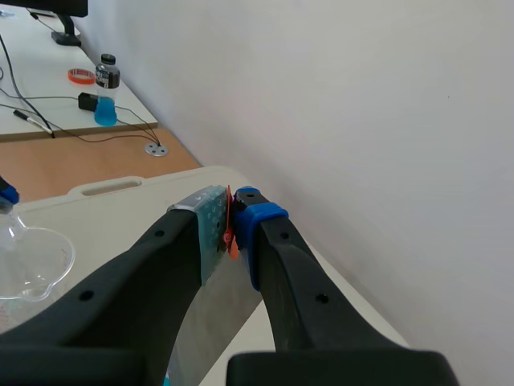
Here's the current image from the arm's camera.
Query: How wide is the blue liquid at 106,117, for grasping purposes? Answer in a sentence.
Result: Measured across, the blue liquid at 106,117 comes to 6.1 cm.
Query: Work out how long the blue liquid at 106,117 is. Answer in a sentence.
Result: Taking its longest dimension, the blue liquid at 106,117 measures about 8.9 cm.
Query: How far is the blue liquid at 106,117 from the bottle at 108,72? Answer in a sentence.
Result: The 3D distance between the blue liquid at 106,117 and the bottle at 108,72 comes to 15.5 cm.
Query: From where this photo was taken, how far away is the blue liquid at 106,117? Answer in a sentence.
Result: The distance from the camera to the blue liquid at 106,117 is 101.3 cm.
